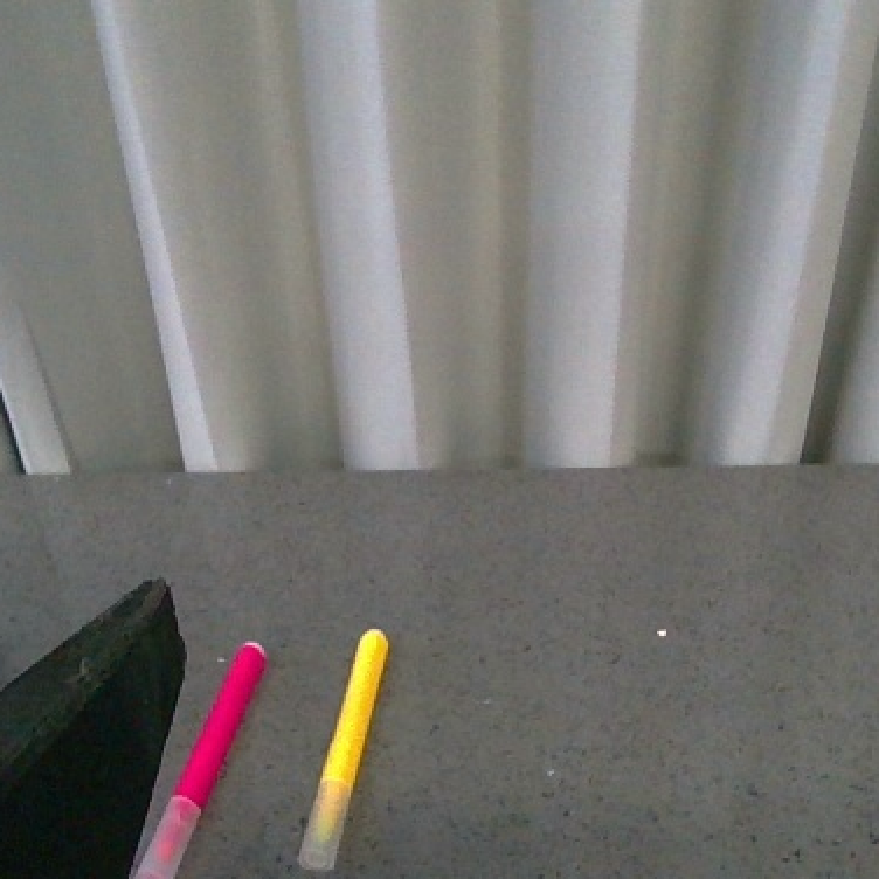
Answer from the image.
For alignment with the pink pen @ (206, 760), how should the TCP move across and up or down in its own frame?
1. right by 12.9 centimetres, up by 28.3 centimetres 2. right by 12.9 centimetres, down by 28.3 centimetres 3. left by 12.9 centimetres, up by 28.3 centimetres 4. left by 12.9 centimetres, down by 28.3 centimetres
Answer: 4
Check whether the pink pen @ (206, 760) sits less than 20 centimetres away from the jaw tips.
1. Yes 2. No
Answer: 2
